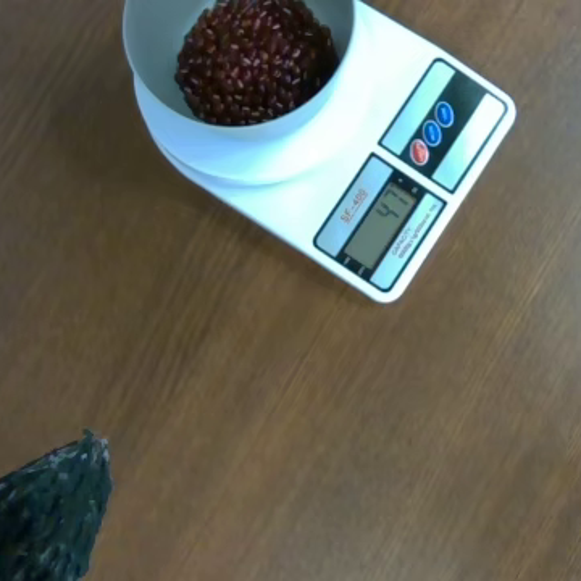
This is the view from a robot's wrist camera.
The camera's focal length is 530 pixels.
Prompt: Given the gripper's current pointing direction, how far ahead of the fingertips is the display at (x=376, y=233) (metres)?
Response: ~0.231 m

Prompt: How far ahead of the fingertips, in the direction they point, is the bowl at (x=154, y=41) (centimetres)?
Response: ~24.3 cm

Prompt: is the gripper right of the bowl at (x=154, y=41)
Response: Yes

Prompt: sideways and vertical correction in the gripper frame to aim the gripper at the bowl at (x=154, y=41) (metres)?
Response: 0.112 m left; 0.070 m up

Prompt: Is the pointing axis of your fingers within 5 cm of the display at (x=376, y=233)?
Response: Yes

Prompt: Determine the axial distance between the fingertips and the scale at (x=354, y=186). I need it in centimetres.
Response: ~24.3 cm

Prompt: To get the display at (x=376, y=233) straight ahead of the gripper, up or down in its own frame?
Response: Down

